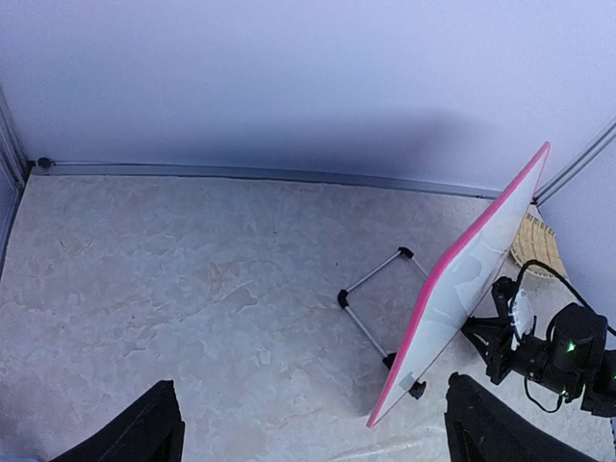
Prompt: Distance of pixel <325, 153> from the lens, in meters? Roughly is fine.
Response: 0.55 m

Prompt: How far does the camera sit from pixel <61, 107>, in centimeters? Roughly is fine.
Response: 36 cm

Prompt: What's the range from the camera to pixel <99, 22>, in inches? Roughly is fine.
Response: 11 in

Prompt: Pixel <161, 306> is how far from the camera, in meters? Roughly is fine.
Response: 0.37 m

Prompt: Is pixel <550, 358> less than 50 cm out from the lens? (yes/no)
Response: yes

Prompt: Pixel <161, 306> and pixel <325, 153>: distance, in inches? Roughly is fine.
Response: 14 in

